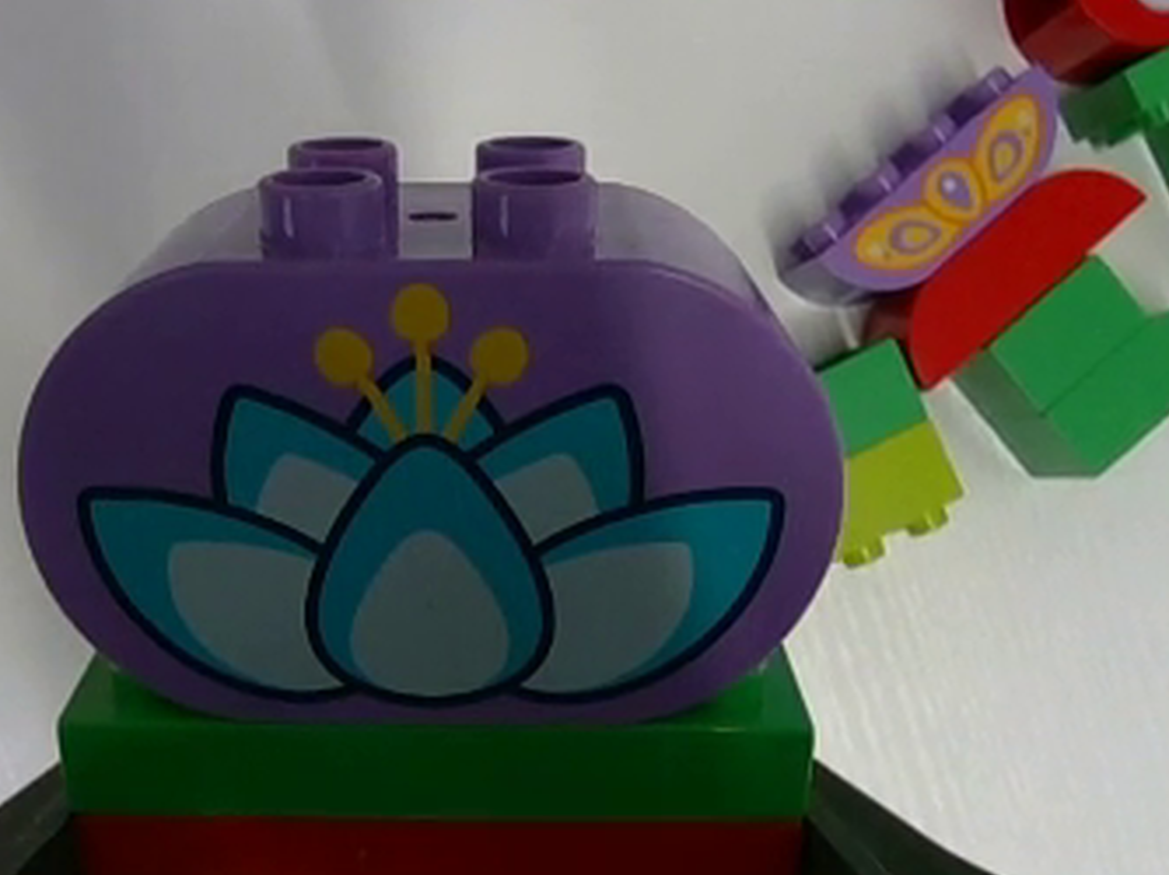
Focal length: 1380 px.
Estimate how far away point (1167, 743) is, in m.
0.336
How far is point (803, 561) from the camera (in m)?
0.105
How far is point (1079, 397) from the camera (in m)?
0.298
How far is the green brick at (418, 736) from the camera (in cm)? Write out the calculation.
Real span ≈ 6.2 cm
Edges: (61, 736), (810, 736)
Span in the image = 810 - 61 = 749 px
Distance from the camera = focal length * real span / span in the image = 1380 * 6.2 / 749 = 11.4 cm
